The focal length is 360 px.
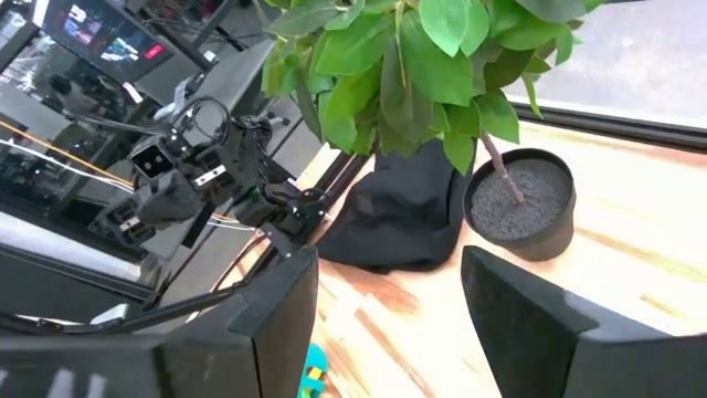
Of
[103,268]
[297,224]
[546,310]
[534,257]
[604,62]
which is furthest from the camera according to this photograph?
[103,268]

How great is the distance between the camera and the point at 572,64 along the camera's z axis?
66.01 inches

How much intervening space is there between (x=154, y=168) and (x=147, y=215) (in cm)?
7.1

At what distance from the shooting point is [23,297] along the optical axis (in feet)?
7.868

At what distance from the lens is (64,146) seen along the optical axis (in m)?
3.128

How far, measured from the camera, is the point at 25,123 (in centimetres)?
295.4

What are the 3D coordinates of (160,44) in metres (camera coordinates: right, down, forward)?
(-0.582, -0.451, 1.033)

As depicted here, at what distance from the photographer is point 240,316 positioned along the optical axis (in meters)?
0.064

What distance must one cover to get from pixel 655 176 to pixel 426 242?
0.285 m

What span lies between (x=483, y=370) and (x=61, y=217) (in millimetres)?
3975

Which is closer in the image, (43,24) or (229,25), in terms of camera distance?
(43,24)

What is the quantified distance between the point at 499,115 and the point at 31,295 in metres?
3.327

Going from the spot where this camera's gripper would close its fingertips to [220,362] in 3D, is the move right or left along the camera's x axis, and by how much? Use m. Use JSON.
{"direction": "left", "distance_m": 0.029}

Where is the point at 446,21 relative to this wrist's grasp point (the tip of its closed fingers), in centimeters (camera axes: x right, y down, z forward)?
(2.4, -9.0, 3.4)

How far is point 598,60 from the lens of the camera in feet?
5.260

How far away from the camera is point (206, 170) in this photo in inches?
18.84

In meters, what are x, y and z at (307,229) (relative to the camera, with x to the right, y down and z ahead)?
(-0.107, 0.060, 0.728)

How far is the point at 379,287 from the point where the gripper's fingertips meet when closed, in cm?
47.4

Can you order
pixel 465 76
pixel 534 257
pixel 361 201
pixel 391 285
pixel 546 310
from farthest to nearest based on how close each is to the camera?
pixel 361 201 → pixel 391 285 → pixel 534 257 → pixel 465 76 → pixel 546 310

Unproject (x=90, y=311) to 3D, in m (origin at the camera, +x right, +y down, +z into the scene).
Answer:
(-2.035, 0.839, 2.662)

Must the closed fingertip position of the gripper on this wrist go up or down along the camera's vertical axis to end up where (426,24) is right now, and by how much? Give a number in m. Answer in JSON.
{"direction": "up", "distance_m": 0.088}

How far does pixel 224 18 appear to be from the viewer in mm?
3275

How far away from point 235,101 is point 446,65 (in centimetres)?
106.3

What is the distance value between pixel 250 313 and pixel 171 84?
5.974 ft

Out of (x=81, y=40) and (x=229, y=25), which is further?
(x=229, y=25)

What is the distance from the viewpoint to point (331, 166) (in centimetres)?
80.7

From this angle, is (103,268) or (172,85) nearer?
(172,85)
